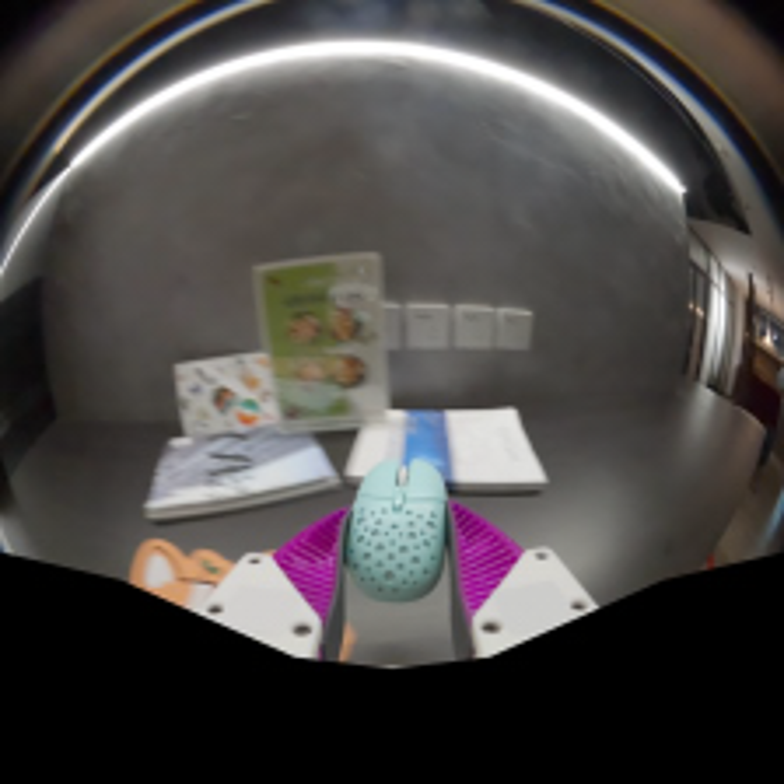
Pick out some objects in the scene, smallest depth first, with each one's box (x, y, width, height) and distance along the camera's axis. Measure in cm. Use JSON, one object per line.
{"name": "white book", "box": [144, 427, 196, 95], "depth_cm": 45.3}
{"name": "white book", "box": [346, 406, 204, 88], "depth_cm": 48.8}
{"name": "white illustrated card", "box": [175, 354, 105, 84], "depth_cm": 54.8}
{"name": "white wall socket", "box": [385, 301, 17, 49], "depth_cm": 58.8}
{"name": "white wall socket", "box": [406, 304, 46, 46], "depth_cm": 60.7}
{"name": "white wall socket", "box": [455, 304, 42, 46], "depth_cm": 62.1}
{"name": "white wall socket", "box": [497, 308, 35, 42], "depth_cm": 63.2}

